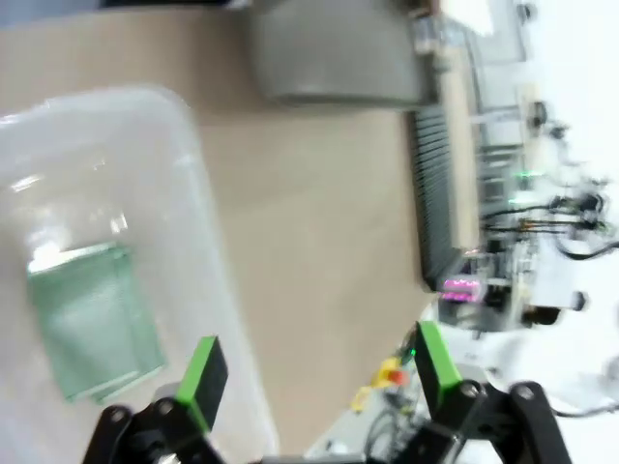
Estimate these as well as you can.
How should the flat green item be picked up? Gently, by its edges.
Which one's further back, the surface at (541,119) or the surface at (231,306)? the surface at (541,119)
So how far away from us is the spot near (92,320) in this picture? 243 mm
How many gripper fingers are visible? There are two gripper fingers visible.
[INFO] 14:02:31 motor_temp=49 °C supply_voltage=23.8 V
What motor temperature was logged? 49 °C
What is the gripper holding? The gripper isn't holding anything; its fingers are open.
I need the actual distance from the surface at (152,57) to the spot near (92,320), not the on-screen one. 234 mm
